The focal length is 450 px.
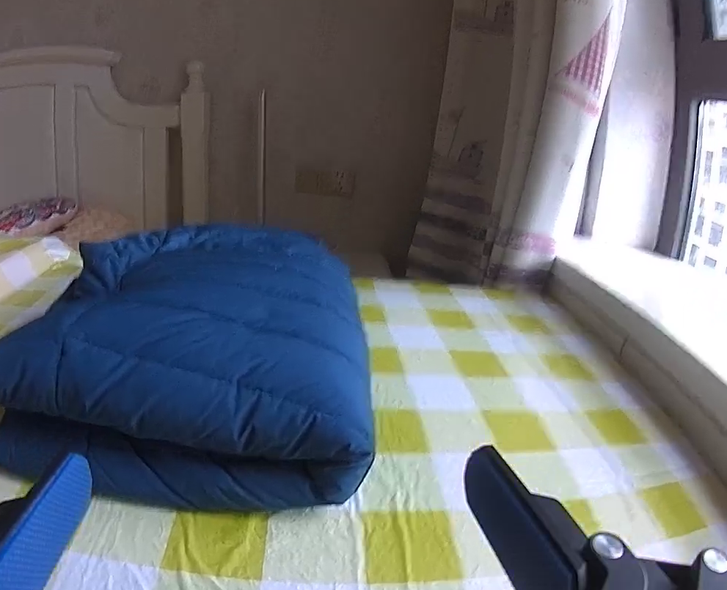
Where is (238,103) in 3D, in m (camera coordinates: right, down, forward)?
(-0.348, -0.572, 1.217)

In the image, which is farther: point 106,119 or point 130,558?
point 106,119

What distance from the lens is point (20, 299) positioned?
0.476 meters

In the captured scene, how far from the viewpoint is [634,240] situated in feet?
3.103

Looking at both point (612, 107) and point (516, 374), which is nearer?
point (516, 374)

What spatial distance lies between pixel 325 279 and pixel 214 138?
106.5 centimetres

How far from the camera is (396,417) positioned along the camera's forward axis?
1.187 feet

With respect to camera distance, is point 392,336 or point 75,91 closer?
point 392,336

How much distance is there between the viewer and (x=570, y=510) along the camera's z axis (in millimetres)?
279

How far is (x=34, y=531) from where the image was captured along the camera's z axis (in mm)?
62

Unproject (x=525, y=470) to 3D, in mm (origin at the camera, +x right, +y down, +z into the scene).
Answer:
(130, 131, 317)

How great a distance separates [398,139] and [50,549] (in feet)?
4.460

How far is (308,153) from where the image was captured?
1.296m

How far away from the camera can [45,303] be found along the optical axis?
0.476 metres

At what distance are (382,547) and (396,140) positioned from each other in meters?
1.239

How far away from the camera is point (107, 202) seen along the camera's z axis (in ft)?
4.044

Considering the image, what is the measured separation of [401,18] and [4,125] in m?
1.331
